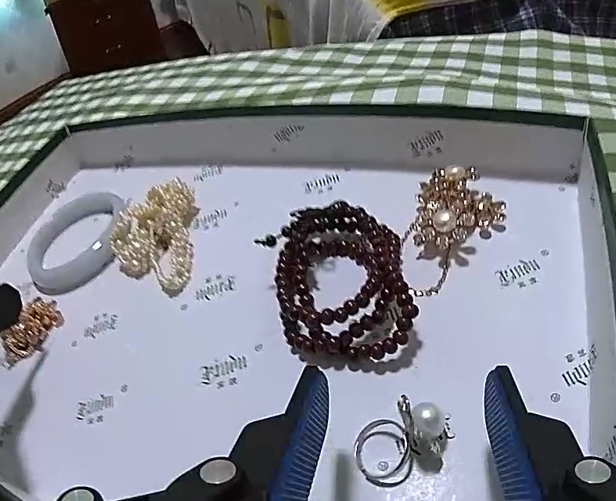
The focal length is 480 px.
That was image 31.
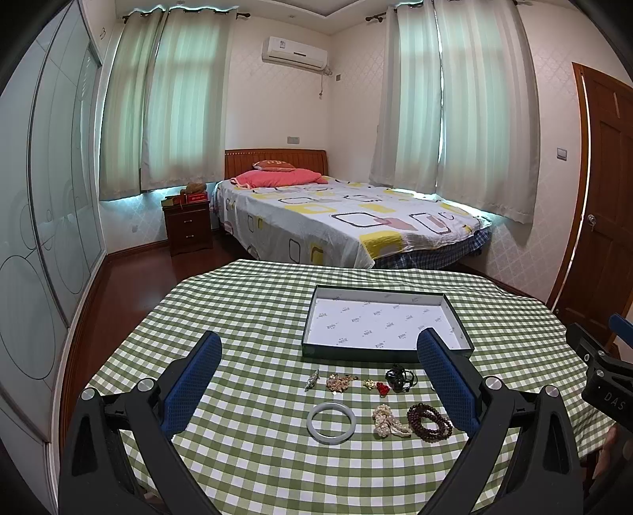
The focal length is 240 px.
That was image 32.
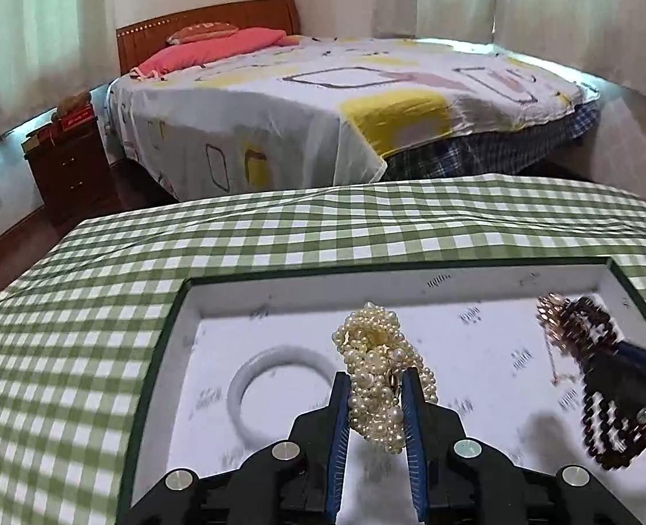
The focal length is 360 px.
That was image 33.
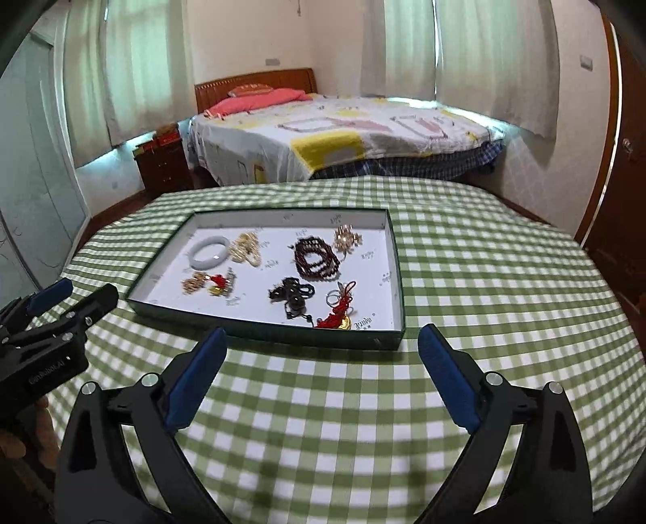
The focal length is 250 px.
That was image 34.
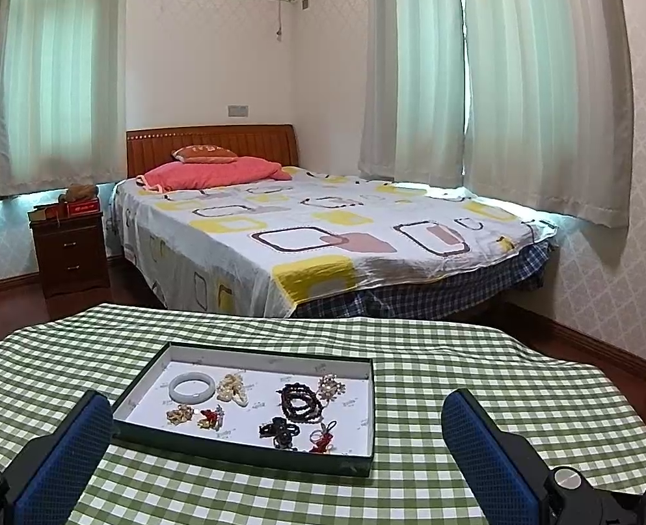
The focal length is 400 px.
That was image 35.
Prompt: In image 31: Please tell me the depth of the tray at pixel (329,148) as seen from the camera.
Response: 24.7 cm

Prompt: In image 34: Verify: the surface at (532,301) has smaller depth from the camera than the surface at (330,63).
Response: yes

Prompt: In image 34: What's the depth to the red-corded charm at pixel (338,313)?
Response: 24.1 cm

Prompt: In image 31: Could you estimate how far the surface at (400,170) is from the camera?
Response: 23.7 cm

